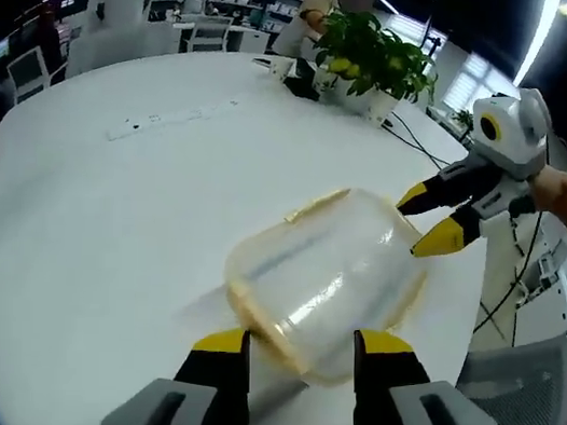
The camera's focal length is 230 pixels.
Question: Find which of the surface at (183, 126) and the surface at (302, 387) lies farther from the camera.
(A) the surface at (302, 387)
(B) the surface at (183, 126)
Answer: (B)

Question: Taking the surface at (210, 321) as the reference, how far behind it is the surface at (260, 224) in depth?
(A) 0.247 metres
(B) 0.142 metres
(C) 0.428 metres
(D) 0.082 metres
Answer: (D)

Question: Need depth of the surface at (413, 146) from the camera.
(A) 0.628 metres
(B) 1.208 metres
(C) 2.327 metres
Answer: (A)

